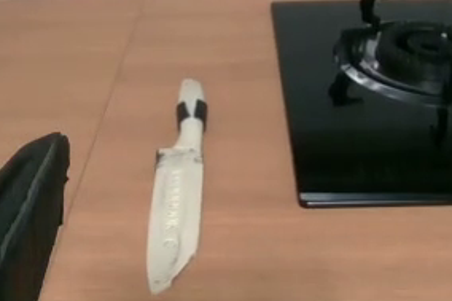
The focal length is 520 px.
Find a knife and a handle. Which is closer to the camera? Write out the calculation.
Knife: at (174, 223), depth ≈ 39.8 cm
Handle: at (191, 109), depth ≈ 50.3 cm
Comparison: 39.8 < 50.3
Answer: knife
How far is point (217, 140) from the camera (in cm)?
49.0
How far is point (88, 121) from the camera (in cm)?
51.6
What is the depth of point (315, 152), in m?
0.474
